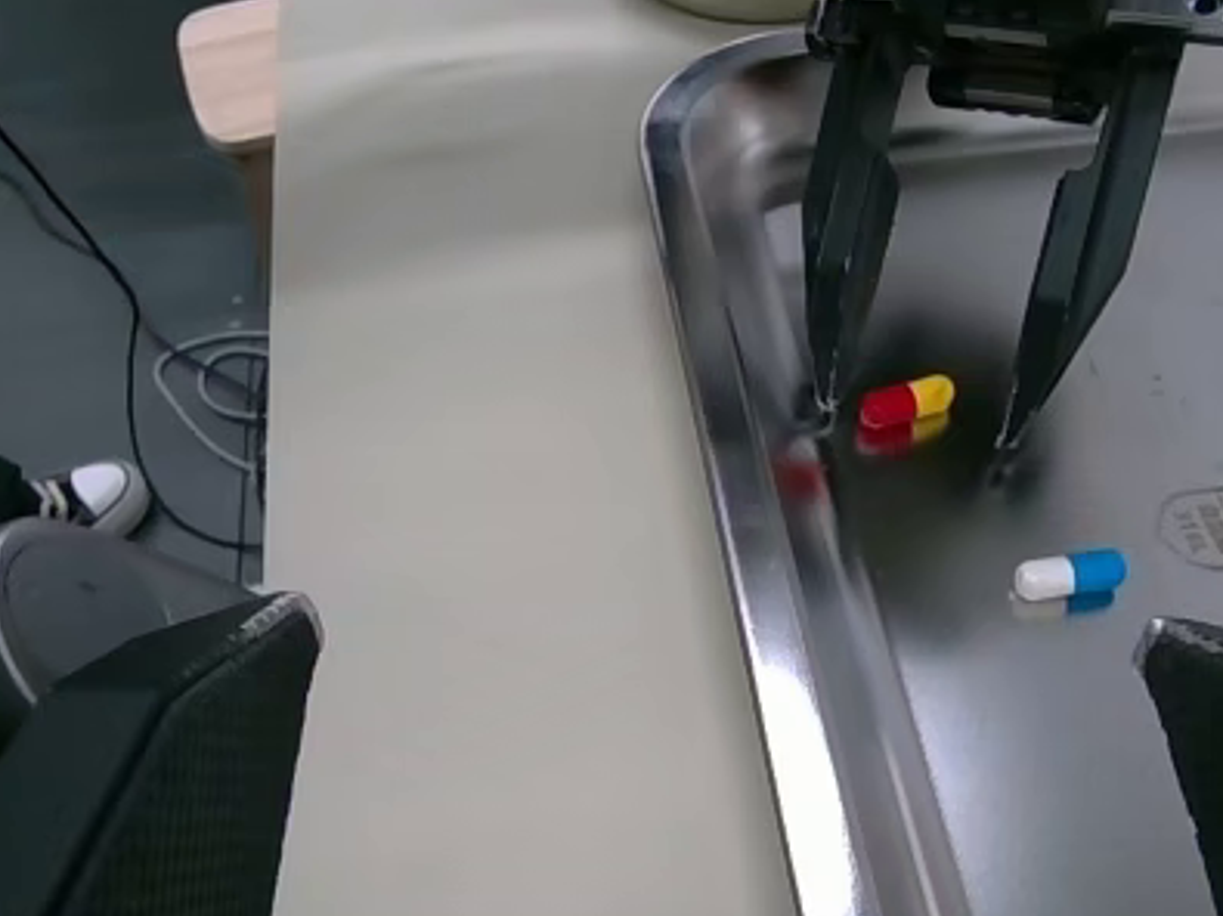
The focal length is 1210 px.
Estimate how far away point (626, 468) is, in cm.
24.7
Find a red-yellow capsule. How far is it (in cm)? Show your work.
Position in the image: (893, 406)
Opposite edges: (858, 414), (951, 391)
Size in pixels = √((951 − 858)² + (414 − 391)²) = 96 px
Actual size ≈ 2.0 cm
Distance from the camera = focal length × actual size ÷ size in pixels = 1210 × 2.0 ÷ 96 = 25.2 cm
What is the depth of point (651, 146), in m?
0.271
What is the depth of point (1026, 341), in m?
0.231
